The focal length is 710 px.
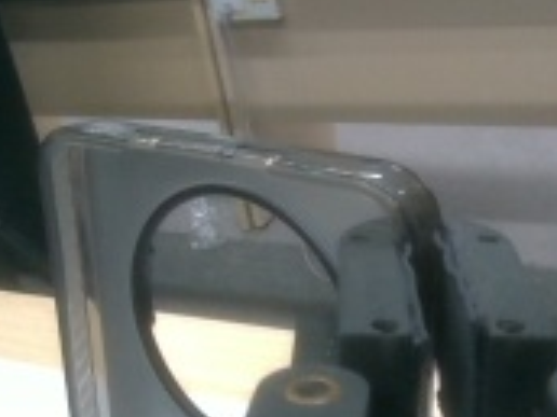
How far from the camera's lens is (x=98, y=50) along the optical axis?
192.6 centimetres

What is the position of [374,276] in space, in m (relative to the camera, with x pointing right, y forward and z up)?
(0.012, 0.089, -0.009)

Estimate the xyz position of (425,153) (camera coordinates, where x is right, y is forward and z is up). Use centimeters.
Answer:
(49.4, 232.0, 18.3)

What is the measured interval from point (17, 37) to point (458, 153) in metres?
1.356

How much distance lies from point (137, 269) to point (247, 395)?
342 mm

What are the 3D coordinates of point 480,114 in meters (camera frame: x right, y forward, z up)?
(0.479, 1.630, 0.222)

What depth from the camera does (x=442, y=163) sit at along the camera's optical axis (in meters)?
2.237

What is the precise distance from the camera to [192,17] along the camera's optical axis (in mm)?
1753

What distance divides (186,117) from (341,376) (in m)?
1.899

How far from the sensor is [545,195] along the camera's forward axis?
195.1cm

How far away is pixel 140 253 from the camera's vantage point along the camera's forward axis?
14.3 cm

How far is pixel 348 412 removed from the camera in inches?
2.63

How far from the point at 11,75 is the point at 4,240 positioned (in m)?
0.400

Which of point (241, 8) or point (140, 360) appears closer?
point (140, 360)

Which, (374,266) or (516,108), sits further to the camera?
(516,108)

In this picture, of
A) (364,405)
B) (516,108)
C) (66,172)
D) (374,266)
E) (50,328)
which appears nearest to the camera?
(364,405)

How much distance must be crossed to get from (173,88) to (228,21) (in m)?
0.265

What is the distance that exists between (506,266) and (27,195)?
1.582 meters

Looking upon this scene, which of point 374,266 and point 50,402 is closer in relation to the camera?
point 374,266

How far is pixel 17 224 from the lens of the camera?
1.618 meters

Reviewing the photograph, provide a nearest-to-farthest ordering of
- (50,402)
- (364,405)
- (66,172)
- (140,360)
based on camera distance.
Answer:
(364,405)
(66,172)
(140,360)
(50,402)

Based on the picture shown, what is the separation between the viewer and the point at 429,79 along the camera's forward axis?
1.628 m

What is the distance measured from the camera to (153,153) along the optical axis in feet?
0.412
